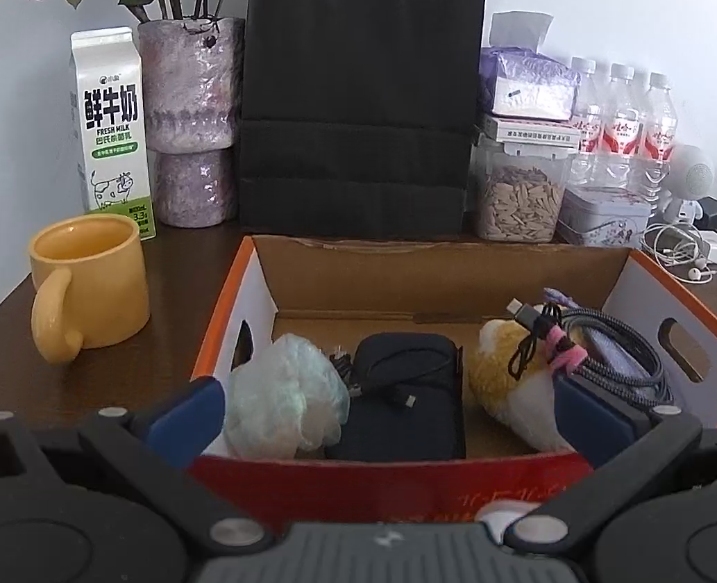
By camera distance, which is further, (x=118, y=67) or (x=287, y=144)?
(x=287, y=144)

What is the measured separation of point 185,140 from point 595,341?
44.1 centimetres

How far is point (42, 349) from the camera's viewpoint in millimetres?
297

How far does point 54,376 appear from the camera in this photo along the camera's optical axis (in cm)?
32.7

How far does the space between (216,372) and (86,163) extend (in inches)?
13.34

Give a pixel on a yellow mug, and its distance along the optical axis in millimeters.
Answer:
(89, 283), 333 millimeters

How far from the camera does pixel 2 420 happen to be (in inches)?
3.13

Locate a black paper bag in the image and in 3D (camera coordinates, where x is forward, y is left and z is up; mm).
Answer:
(359, 88), at (512, 0, 211)

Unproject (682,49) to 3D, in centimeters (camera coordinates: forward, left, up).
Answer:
(57.5, -46.2, 33.9)

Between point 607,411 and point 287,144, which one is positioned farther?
point 287,144

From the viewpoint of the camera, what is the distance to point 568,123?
512 millimetres

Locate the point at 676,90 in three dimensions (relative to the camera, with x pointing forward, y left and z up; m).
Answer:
(0.605, -0.457, 0.284)

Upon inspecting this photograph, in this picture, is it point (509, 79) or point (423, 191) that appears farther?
point (423, 191)

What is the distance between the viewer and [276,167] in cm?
54.9

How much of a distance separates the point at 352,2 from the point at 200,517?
525 mm

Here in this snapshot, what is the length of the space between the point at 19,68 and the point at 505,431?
2.440ft

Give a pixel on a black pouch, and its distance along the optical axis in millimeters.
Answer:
(408,401), 272 millimeters

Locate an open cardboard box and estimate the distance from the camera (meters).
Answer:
(394, 491), 0.200 meters

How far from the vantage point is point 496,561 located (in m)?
0.054

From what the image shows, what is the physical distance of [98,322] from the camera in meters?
0.350

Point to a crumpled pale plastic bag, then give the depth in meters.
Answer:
(283, 401), 0.238 meters

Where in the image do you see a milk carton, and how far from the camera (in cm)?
[110, 130], 46.6 cm

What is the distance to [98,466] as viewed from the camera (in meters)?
0.081
